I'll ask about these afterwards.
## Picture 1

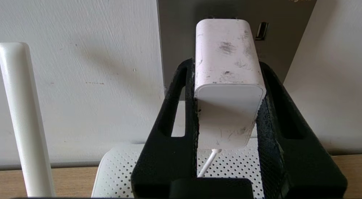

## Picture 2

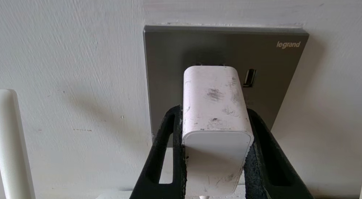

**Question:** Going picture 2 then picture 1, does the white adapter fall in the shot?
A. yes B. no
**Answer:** B

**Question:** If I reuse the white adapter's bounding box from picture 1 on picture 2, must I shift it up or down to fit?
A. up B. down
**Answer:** B

